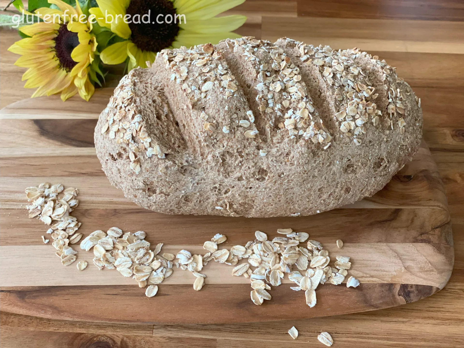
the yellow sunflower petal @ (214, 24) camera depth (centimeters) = 50.1
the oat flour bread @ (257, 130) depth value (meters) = 0.407
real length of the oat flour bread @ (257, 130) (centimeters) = 22.5
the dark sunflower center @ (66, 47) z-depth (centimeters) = 49.1
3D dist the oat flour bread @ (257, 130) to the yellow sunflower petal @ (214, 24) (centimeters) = 13.6
